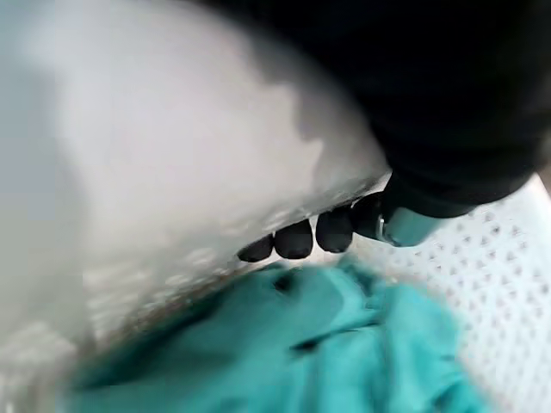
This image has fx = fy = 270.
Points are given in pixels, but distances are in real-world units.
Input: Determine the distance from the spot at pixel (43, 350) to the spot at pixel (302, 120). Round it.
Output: 9 cm
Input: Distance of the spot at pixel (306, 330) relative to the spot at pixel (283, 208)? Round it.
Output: 7 cm
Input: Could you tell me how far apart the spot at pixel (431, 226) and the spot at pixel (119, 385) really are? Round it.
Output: 13 cm
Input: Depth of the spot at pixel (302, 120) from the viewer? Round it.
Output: 6 cm
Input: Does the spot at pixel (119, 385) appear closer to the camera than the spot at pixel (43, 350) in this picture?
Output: no
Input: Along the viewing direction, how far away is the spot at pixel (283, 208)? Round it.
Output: 7 cm
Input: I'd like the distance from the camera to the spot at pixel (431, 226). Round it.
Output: 10 cm
